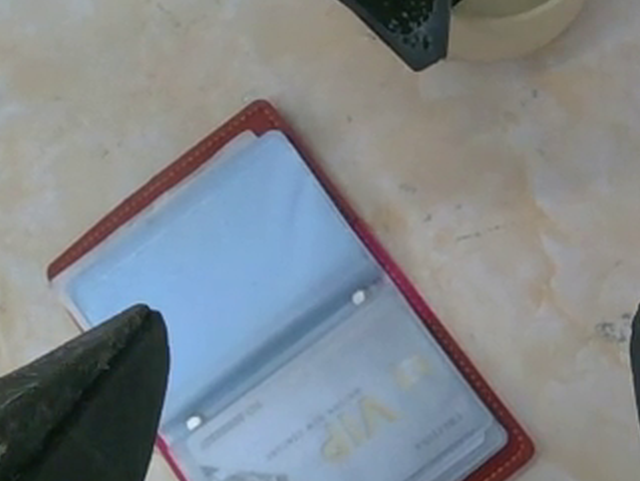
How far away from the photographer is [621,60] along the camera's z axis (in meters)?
0.30

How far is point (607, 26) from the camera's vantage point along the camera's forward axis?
1.005 ft

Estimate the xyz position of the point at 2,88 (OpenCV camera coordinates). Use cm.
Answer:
(-12.3, -6.0, 35.1)

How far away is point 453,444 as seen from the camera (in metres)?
0.28

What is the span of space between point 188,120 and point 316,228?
71 millimetres

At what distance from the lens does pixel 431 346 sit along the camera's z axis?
288mm

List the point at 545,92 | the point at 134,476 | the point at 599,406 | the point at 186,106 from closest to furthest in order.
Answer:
the point at 134,476 → the point at 599,406 → the point at 545,92 → the point at 186,106

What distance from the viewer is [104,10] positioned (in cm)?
34.9

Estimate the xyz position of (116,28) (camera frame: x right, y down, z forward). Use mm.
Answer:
(-79, -83, 346)

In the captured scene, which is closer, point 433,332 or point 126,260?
point 433,332

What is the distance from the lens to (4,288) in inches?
13.19

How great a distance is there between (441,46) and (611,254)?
102mm

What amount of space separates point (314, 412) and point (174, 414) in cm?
4.9

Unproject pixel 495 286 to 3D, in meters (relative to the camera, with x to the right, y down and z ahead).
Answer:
(0.062, 0.016, 0.298)

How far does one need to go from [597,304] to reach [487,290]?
0.125ft

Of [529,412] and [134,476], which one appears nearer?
[134,476]

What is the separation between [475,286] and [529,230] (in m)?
0.03

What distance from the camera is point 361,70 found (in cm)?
32.2

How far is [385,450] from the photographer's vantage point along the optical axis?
0.929ft

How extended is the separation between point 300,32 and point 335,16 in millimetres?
15

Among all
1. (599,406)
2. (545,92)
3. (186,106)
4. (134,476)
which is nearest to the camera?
(134,476)

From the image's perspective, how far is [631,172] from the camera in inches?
11.61

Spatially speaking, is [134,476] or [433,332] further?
[433,332]
